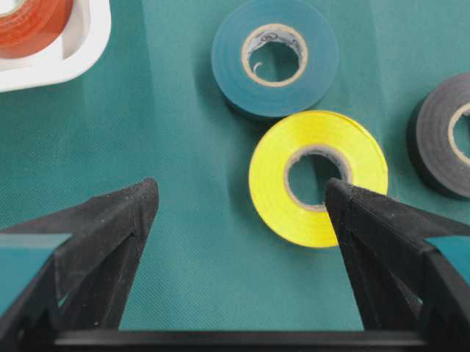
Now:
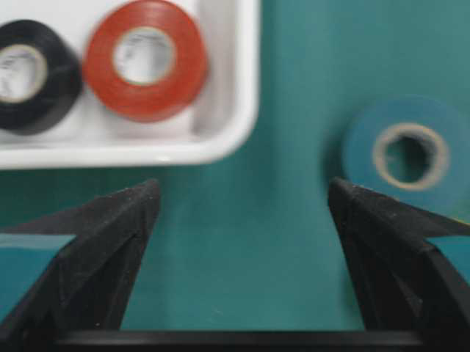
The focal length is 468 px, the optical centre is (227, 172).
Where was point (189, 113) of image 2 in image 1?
[57, 42]
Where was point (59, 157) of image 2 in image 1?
out of view
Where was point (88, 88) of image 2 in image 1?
out of view
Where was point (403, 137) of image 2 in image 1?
[270, 40]
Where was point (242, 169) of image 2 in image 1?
[117, 91]
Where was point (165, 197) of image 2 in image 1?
[43, 129]
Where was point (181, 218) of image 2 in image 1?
[61, 148]
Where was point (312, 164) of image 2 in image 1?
[185, 77]
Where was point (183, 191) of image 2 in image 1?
[61, 121]
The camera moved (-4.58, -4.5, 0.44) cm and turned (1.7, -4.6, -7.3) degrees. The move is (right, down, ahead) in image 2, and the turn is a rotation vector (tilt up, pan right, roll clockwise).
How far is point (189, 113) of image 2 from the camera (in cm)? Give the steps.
In image 1: (57, 42)
Lens distortion: small
With the camera's turn undone = (57, 42) rotated by (-1.7, 4.6, 7.3) degrees = (116, 42)
Disparity in x = 116 − 189 = -73 px
Pixels from centre = 116 − 227 = -111 px
Depth = (focal length × move right − pixels from centre × move ahead) ÷ disparity = (468 × (-4.58) − (-111) × 0.44) ÷ (-73) = (-2143.44 − (-48.84)) ÷ (-73) = -2094.6 ÷ (-73) = 28.7 cm
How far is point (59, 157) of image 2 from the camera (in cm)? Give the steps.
In image 1: out of view, so can't triangulate
Estimated depth ≈ 25.1 cm
